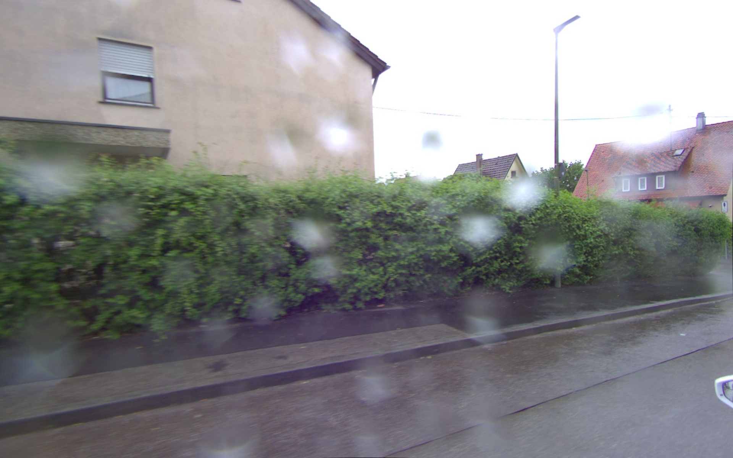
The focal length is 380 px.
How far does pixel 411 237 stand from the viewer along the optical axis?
266 inches

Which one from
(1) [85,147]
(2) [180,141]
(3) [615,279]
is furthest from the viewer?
(3) [615,279]

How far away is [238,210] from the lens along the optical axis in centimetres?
524

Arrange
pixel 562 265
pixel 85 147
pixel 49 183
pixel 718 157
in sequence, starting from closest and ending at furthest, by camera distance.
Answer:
1. pixel 49 183
2. pixel 85 147
3. pixel 562 265
4. pixel 718 157

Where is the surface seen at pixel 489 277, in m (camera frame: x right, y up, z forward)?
(2.64, -0.97, 8.28)

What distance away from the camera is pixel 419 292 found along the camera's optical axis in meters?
7.28

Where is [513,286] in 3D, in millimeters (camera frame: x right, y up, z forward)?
(3322, -1218, 8675)

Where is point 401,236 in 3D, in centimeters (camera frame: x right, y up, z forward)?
(57, -8, 666)

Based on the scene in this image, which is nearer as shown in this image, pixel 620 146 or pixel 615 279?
pixel 615 279

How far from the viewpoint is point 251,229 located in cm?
518

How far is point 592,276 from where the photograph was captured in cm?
1009

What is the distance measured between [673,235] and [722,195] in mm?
19639

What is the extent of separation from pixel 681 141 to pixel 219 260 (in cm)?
3635

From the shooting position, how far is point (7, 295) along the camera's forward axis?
161 inches

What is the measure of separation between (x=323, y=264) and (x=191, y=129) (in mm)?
5255

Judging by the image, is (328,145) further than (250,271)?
Yes

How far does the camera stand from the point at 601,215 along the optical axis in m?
9.73

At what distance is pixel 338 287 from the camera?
6.15 metres

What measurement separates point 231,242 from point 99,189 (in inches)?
63.4

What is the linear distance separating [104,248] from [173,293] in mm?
925

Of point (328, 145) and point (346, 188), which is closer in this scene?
point (346, 188)

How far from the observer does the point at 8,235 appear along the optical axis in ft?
13.2

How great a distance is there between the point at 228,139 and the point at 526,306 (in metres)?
8.04
